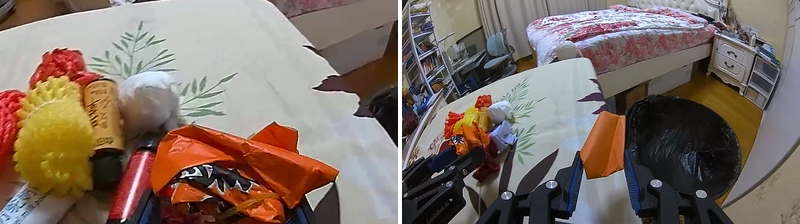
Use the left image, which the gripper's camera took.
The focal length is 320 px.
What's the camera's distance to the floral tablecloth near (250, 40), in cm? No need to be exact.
35 centimetres

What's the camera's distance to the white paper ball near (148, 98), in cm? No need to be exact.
20 centimetres

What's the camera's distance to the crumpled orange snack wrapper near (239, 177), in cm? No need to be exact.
10 centimetres

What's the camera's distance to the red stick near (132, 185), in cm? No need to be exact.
17 centimetres

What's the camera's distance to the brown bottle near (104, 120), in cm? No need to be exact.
19 centimetres

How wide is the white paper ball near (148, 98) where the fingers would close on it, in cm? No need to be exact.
4 centimetres

